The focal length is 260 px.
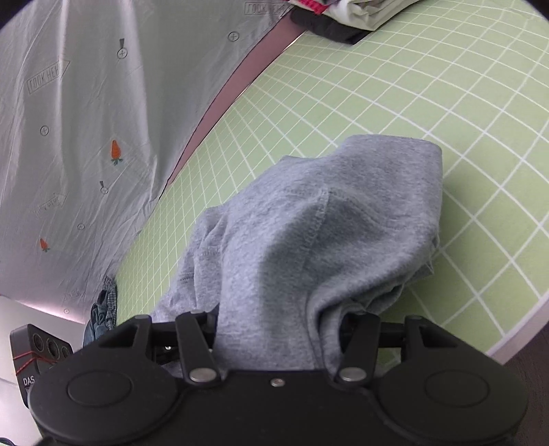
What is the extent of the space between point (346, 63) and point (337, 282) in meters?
0.384

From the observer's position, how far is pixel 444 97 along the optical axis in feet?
0.644

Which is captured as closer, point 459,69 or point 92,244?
point 459,69

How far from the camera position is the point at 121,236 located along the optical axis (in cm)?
75.4

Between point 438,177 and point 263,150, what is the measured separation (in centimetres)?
31.2

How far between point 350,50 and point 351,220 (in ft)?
1.310

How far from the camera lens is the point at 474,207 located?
0.509 feet

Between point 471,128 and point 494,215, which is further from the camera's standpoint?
point 471,128

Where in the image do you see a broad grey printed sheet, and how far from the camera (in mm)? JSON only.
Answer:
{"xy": [85, 120], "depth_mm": 454}

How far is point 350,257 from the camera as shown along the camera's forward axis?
0.103 metres

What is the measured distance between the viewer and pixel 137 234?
75.0 cm

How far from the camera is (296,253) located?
98 millimetres

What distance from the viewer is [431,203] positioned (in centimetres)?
11.1

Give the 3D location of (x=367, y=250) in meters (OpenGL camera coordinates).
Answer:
(0.037, -0.005, -0.104)

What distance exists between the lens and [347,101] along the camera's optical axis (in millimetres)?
295

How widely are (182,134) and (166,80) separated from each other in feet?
0.524

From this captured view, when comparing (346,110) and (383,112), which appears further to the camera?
(346,110)

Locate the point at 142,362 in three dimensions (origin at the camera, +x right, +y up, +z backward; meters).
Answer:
(-0.037, -0.033, -0.055)
